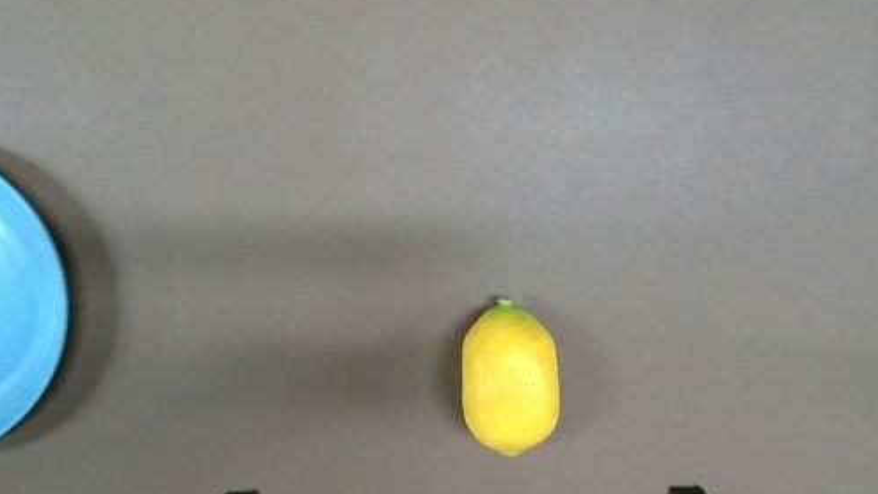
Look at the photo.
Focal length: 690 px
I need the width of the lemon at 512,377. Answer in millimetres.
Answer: around 56 millimetres
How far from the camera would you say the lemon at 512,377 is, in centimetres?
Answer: around 38.1 centimetres
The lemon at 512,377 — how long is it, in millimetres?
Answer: around 90 millimetres
